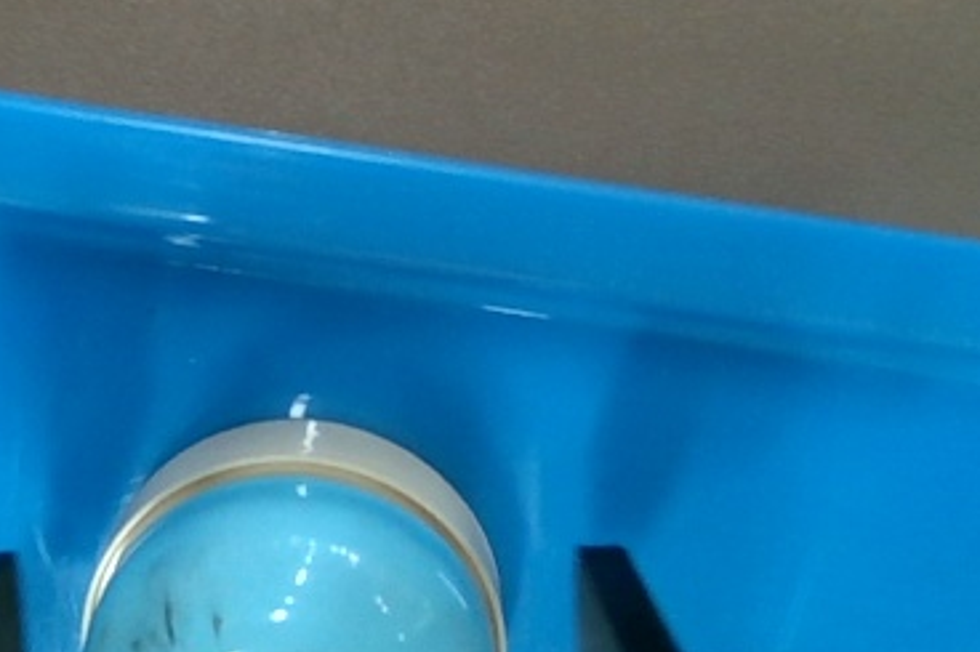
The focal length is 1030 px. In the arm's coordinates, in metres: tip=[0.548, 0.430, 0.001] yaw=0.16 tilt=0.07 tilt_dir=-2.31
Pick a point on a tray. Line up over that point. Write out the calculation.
Tray: at (901, 467)
Spot straight below the gripper: (297, 573)
Gap right in the image ≈ 0.095 m
Gap up in the image ≈ 0.017 m
Image right, in the arm's axes = (cos(yaw), sin(yaw)) = (cos(0.16), sin(0.16)) = (0.987, 0.159)
Image up, in the arm's axes = (-sin(yaw), cos(yaw)) = (-0.159, 0.987)
Move = gap right × image right + gap up × image up = 0.095 × (0.987, 0.159) + 0.017 × (-0.159, 0.987) = (0.091, 0.032) m
Goal = tip + move = (0.548, 0.430) + (0.091, 0.032) = (0.639, 0.462) m
Length of the move = √(0.091² + 0.032²) = 0.096 m
Already lined up (within 0.02 m)? 0.096 ≥ 0.02, so no
